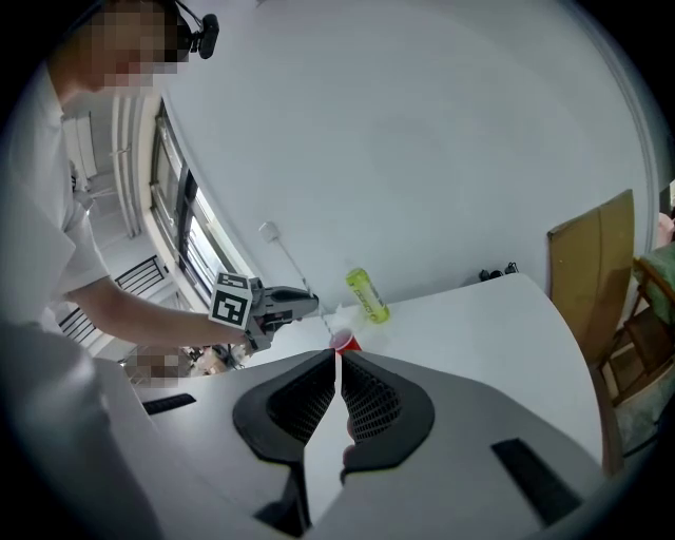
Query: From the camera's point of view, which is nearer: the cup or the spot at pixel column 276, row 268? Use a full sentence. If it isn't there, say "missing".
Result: Depth-wise, of the cup and the spot at pixel column 276, row 268, the nearer is the cup.
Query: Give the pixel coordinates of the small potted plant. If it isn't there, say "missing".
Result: missing
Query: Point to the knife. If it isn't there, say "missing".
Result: missing
